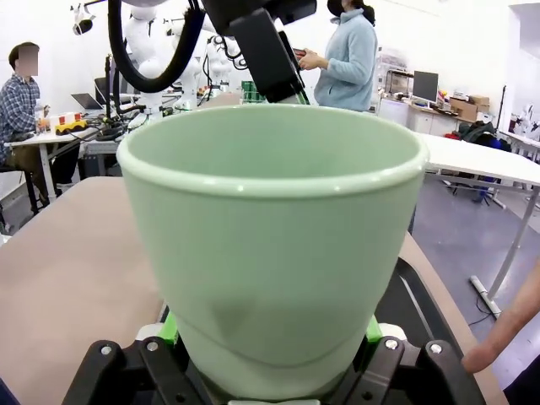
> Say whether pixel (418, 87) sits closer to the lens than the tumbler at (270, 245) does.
No.
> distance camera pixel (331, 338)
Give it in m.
0.073m.
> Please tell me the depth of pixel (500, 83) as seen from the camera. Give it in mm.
3077mm.
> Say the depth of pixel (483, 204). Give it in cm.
291.2cm.
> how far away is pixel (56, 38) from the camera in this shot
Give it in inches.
96.4in.
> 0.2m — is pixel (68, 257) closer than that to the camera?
No.
